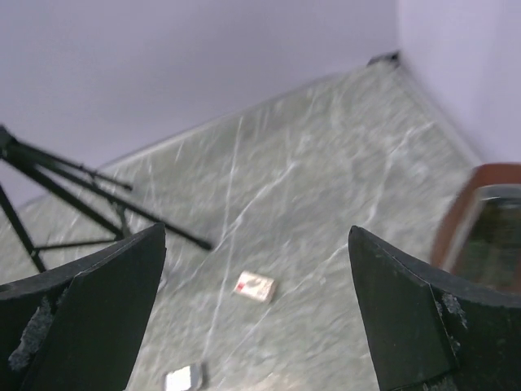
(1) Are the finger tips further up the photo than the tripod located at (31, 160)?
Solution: No.
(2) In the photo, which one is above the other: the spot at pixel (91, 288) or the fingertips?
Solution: The fingertips.
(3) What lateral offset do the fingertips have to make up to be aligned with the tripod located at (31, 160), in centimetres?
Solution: 29.5 centimetres to the left.
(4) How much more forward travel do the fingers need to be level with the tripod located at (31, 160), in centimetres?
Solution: 20.7 centimetres.
